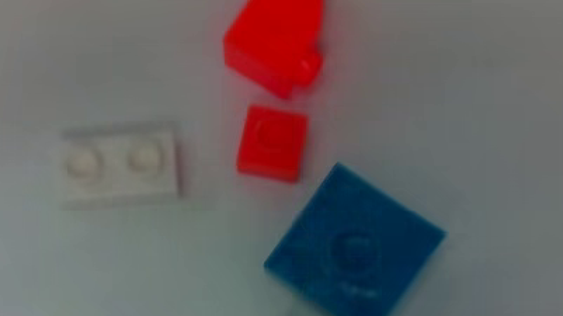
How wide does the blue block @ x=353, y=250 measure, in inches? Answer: 1.2 inches
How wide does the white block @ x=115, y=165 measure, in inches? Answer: 1.2 inches
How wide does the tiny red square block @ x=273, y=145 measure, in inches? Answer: 0.6 inches
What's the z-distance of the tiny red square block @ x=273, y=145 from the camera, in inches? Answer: 8.4 inches
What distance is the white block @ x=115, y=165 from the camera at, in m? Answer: 0.217 metres
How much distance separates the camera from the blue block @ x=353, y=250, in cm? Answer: 20.7 centimetres
